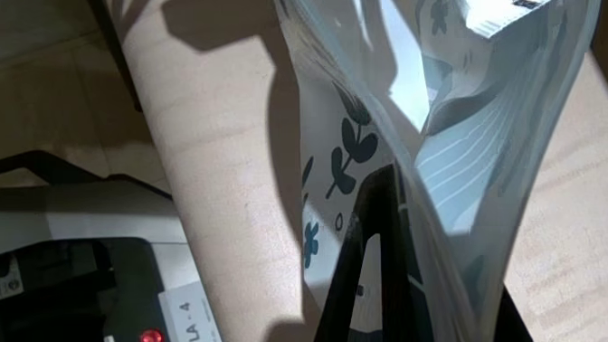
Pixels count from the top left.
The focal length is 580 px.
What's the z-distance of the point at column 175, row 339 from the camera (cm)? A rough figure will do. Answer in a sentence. Measured from the camera, the point at column 175, row 339 is 76 centimeters away.
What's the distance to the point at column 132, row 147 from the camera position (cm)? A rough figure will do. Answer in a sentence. The camera is separated from the point at column 132, row 147 by 113 centimeters.
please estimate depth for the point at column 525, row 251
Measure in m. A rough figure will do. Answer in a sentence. Relative to the camera, the point at column 525, row 251 sits at a depth of 0.25 meters.
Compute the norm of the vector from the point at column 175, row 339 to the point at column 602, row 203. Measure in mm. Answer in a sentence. Between the point at column 175, row 339 and the point at column 602, row 203, the distance is 620 millimeters.
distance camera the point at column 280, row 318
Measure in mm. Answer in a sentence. The distance between the lens and the point at column 280, row 318 is 249 millimeters.
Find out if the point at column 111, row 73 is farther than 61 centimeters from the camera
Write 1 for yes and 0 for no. 1
